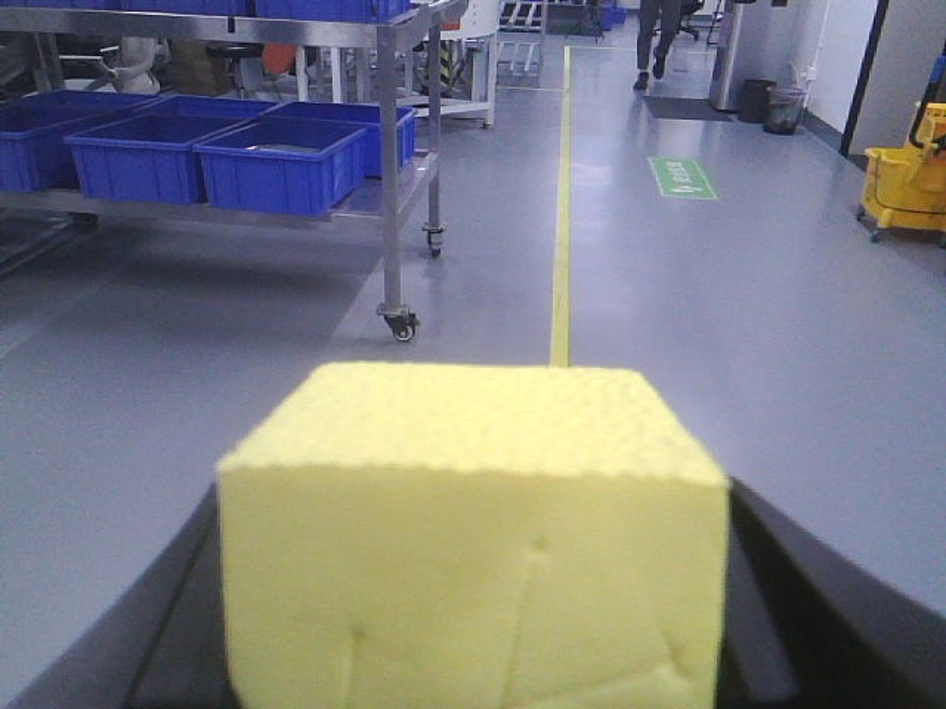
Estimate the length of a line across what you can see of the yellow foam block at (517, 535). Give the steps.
Actual size ≈ 5.1 cm
Edge pixels: (220, 535), (727, 535)
Size in pixels = 727 - 220 = 507 px
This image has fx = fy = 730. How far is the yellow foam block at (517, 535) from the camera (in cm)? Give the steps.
Depth = focal length × actual size / size in pixels = 730 × 5.1 / 507 = 7.3 cm
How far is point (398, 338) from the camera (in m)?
2.134
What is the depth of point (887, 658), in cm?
6.7
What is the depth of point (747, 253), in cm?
284.9
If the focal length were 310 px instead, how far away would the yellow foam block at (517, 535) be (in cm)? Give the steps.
Depth = focal length × actual size / size in pixels = 310 × 5.1 / 507 = 3.1 cm
